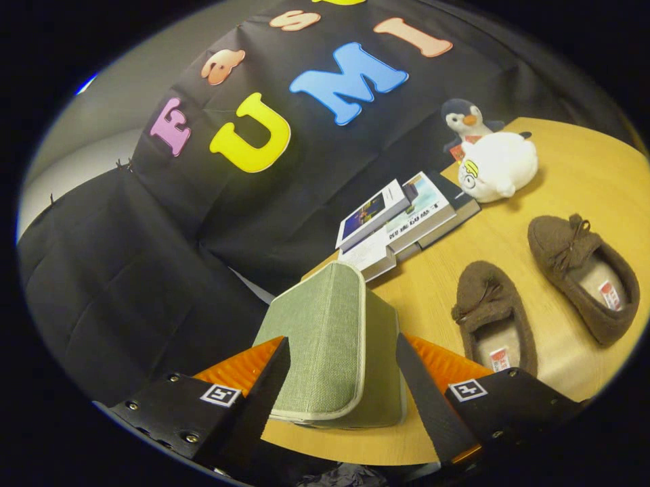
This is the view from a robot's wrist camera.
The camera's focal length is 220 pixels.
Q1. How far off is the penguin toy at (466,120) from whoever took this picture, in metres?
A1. 0.352

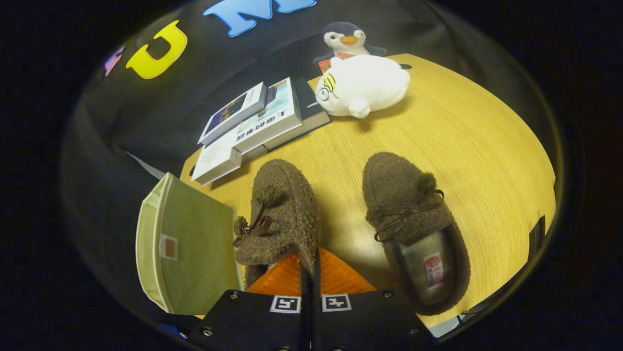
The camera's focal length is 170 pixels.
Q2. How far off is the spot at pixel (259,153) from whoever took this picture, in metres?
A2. 0.390

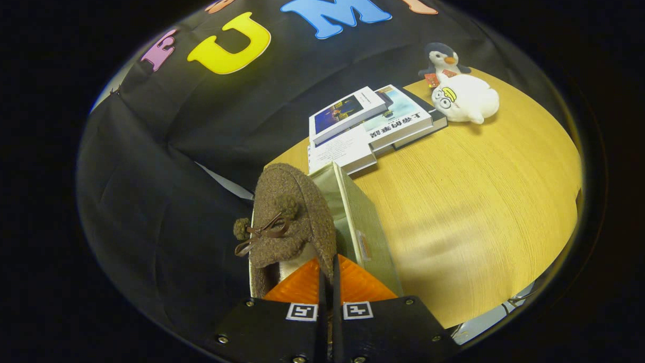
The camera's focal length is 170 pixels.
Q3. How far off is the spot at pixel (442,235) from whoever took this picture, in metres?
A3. 0.245

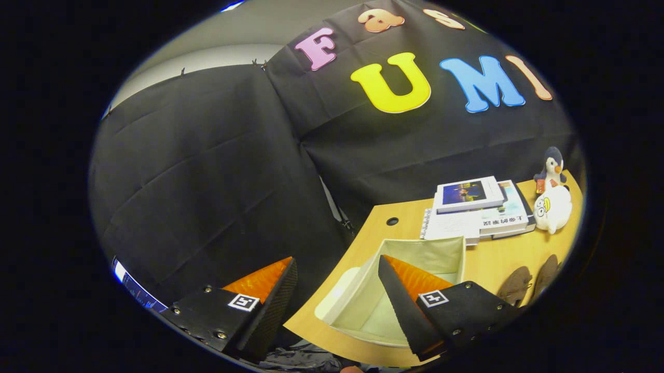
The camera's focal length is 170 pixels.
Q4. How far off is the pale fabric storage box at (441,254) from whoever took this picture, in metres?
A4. 0.300

